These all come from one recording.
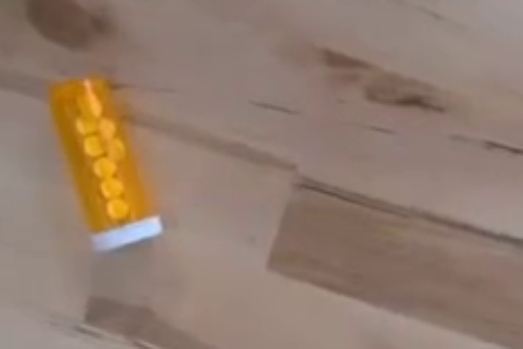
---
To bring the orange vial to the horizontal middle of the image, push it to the right.
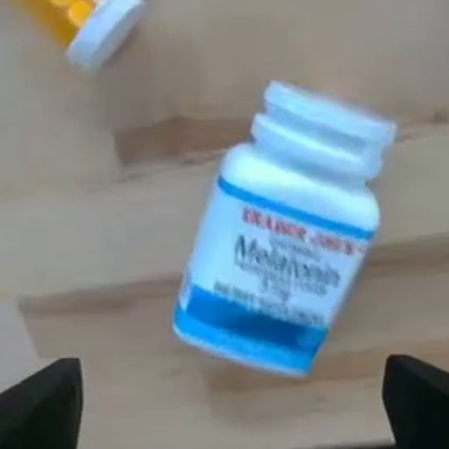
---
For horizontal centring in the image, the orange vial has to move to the right.
